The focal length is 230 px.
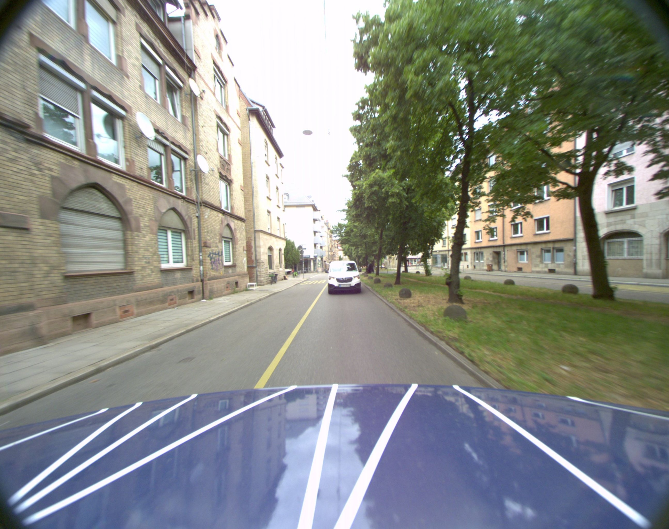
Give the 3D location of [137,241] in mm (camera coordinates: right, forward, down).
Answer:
(-6712, 7951, -859)

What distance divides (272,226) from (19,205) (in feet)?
60.9

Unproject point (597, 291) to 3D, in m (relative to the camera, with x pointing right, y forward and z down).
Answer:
(8.39, 7.52, 0.78)

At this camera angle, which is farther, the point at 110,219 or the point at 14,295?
the point at 110,219

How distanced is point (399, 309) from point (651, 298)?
10642 mm

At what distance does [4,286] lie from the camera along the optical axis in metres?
4.58

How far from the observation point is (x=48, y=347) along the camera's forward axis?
17.5ft

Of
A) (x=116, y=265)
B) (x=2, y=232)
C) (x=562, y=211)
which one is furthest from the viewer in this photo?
(x=562, y=211)

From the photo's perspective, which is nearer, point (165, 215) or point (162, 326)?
point (162, 326)

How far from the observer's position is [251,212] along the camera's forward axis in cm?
1950

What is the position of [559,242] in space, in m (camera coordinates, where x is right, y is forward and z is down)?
(18.73, 19.63, -2.08)

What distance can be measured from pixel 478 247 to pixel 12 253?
37.3 meters

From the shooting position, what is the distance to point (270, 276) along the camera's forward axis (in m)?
20.9

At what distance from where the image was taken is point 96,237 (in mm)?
6787

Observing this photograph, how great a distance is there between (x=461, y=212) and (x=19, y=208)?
1054 centimetres

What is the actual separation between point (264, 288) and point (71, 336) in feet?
41.9

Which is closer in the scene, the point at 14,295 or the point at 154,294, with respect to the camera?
the point at 14,295

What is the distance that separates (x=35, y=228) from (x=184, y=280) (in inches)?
206

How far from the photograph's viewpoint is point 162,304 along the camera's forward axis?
29.2 feet

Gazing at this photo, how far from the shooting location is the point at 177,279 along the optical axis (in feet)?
32.2

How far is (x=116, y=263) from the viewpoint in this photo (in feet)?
24.1

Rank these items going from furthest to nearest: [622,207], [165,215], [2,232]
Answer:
[622,207], [165,215], [2,232]

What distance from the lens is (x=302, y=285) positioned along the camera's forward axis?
2099cm
